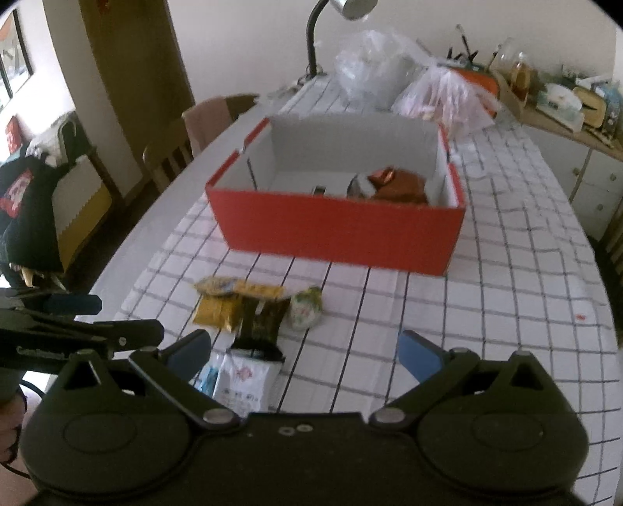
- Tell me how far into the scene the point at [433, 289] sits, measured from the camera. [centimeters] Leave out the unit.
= 31.1
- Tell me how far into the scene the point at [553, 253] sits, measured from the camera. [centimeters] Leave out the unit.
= 30.4
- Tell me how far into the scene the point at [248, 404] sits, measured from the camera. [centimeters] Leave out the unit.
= 23.7
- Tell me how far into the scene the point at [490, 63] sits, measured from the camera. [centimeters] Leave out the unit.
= 61.2
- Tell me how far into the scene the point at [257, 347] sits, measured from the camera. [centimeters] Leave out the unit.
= 26.9
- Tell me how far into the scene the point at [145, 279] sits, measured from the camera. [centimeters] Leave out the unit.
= 37.5
